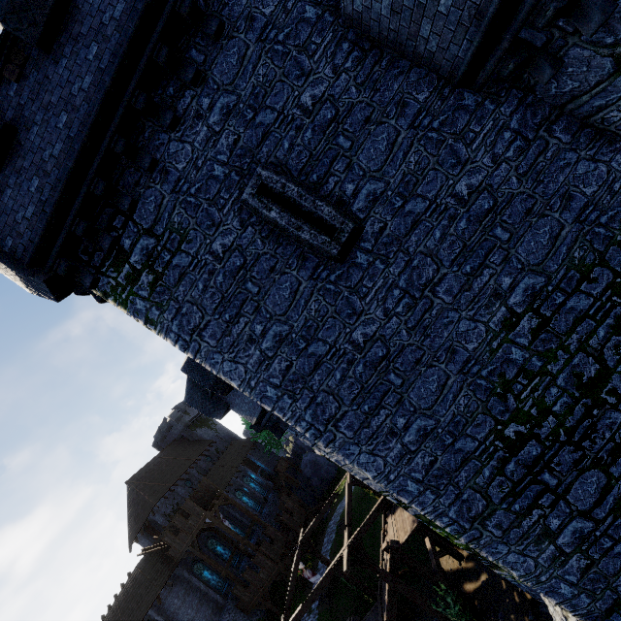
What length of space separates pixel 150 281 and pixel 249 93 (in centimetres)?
455

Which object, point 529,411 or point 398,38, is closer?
point 398,38

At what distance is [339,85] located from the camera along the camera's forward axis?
614 cm

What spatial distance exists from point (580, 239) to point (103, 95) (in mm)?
9718

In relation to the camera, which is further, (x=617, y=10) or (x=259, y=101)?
(x=259, y=101)

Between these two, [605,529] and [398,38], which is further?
[605,529]

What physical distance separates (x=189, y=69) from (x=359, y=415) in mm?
8029

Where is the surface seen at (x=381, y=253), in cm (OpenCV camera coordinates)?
(145, -115, 630)

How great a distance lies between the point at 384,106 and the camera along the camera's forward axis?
6059 millimetres

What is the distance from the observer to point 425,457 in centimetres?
653

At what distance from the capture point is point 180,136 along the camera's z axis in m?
6.68

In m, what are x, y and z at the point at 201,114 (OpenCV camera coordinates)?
(-2.31, -4.14, 6.58)

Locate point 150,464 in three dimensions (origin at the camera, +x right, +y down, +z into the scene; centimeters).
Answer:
(-2323, 2238, 4519)

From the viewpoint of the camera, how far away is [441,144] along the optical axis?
5.97m

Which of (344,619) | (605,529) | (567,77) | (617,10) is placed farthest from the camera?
(344,619)

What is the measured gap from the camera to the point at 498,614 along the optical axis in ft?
45.0

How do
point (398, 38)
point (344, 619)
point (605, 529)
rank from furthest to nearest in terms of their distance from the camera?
point (344, 619)
point (605, 529)
point (398, 38)

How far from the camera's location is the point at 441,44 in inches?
204

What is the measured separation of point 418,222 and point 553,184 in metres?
2.47

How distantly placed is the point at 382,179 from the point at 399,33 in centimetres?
238

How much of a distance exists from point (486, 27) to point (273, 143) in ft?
12.7

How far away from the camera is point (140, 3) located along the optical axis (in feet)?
19.9

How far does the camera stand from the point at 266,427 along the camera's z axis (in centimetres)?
1347
